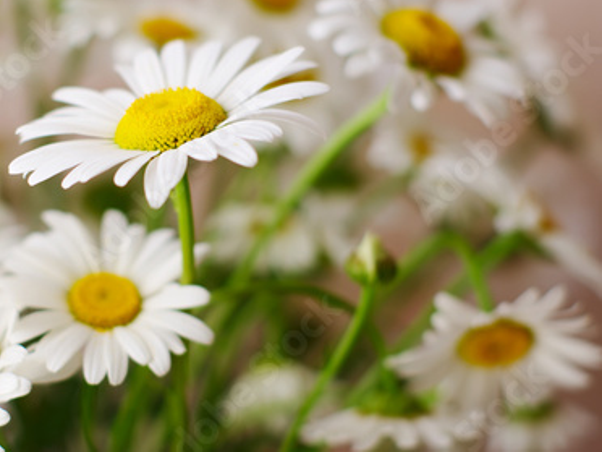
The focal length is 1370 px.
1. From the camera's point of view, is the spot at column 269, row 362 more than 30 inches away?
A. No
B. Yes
A
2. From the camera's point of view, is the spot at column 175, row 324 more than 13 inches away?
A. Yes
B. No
B
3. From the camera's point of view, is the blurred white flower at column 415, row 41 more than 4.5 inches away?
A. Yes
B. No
A
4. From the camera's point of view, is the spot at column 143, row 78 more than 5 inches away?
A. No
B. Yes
B
